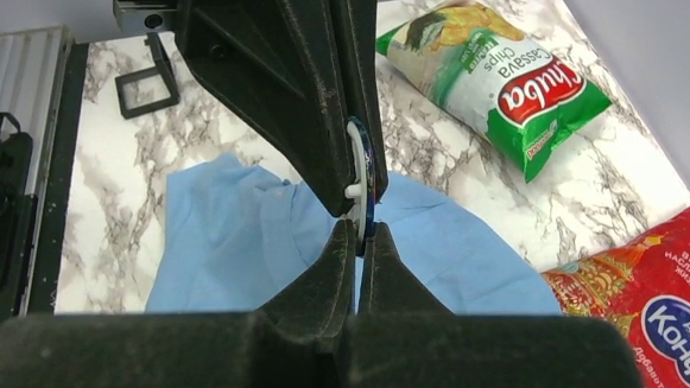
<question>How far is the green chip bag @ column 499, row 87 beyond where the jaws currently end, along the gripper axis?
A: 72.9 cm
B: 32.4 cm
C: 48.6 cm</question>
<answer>B</answer>
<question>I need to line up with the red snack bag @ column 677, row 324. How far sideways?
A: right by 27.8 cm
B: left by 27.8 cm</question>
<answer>A</answer>
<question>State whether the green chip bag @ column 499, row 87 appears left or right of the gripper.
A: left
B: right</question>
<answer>B</answer>
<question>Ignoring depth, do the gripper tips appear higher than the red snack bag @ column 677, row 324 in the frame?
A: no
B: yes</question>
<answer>B</answer>
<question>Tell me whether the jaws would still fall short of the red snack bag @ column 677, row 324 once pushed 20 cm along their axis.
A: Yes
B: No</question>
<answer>B</answer>
